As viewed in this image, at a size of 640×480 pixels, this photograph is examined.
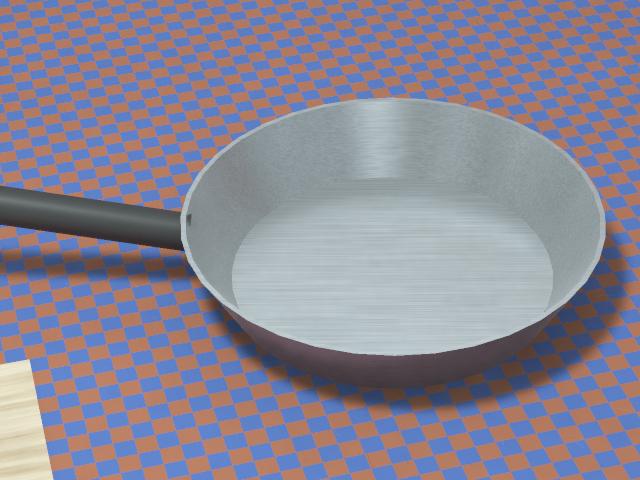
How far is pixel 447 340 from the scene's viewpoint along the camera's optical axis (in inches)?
40.37

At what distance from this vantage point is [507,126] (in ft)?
3.676

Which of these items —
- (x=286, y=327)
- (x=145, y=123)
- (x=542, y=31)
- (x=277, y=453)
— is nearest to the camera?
(x=277, y=453)

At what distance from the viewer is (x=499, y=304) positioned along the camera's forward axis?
3.441ft

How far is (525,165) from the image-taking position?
3.650 feet

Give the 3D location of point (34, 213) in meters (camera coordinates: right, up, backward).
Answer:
(-0.160, 0.015, -1.041)

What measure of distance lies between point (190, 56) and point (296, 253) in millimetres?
237

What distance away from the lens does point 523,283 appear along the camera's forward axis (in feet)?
3.488

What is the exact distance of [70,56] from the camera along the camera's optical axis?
1.273 m

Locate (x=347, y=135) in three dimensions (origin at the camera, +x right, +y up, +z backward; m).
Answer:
(0.017, 0.064, -1.142)

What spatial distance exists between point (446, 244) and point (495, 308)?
64 millimetres

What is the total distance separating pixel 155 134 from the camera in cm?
119.6

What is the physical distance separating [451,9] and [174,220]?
350 millimetres

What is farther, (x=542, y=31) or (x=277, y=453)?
(x=542, y=31)

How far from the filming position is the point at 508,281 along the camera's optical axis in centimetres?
106.5

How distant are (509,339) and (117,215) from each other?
0.771 feet
